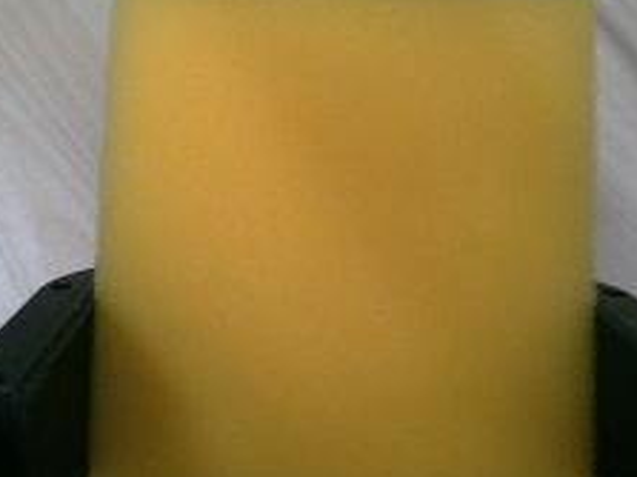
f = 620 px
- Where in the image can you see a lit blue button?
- This image doesn't seem to have a lit blue button in it.
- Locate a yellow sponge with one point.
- (347, 304)
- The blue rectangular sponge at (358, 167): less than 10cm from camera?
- There isn't a blue rectangular sponge in this view.
